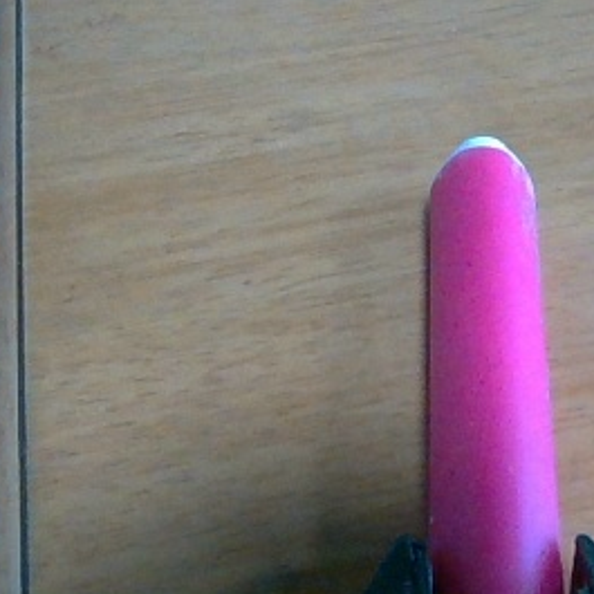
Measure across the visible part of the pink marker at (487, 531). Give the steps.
Actual size ≈ 1.5 cm
Edge pixels: (429, 531), (559, 531)
Size in the image = 559 − 429 = 130 px
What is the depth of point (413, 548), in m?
0.094
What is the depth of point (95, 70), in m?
0.170
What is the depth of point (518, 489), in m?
0.103
